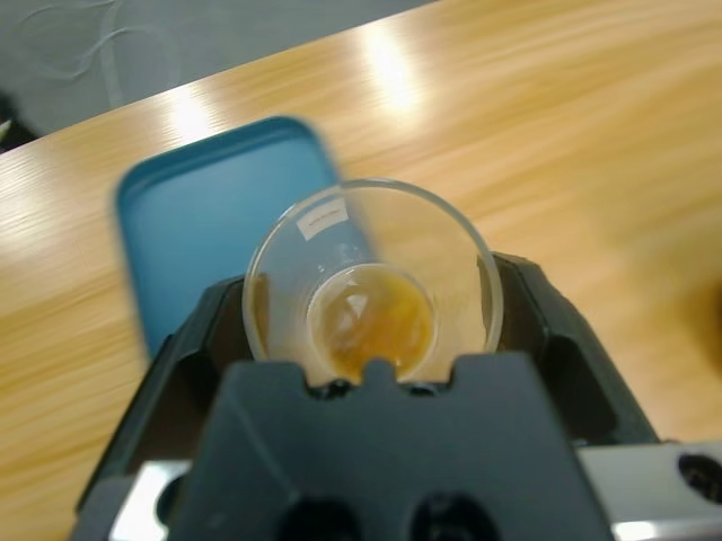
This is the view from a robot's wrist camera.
how far away is the spot at pixel (90, 52) from the camera in this shot
Round it.
About 4 feet.
Between the spot at pixel (50, 353) and the spot at pixel (209, 59), how much farther out is the latter? Round it.
About 3 feet.
What's the distance from my viewpoint to the spot at pixel (319, 28)? Round it.
About 4 feet.
Could you work out the distance between the spot at pixel (319, 28) and the spot at pixel (90, 52)? Round it.
About 3 feet.
How far is the spot at pixel (139, 77) away from the spot at pixel (50, 353)? Round it.
About 5 feet.
Find the distance between the spot at pixel (139, 77) and the camera. Round it.
About 4 feet.
